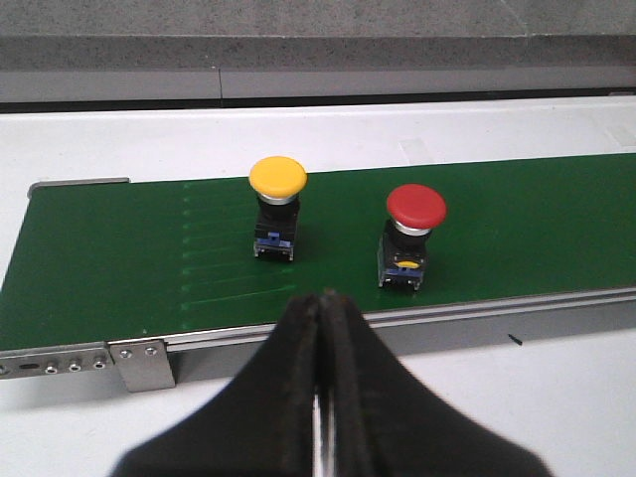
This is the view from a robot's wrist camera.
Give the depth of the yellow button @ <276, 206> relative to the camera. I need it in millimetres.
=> Approximately 323 millimetres
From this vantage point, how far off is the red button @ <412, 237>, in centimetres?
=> Approximately 31.8 centimetres
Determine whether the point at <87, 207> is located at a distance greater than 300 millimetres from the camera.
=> Yes
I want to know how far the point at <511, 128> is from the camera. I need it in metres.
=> Approximately 0.620 metres
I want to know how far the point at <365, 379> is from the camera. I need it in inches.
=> Approximately 3.1 inches
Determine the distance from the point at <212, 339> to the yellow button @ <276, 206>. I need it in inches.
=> Approximately 3.9 inches
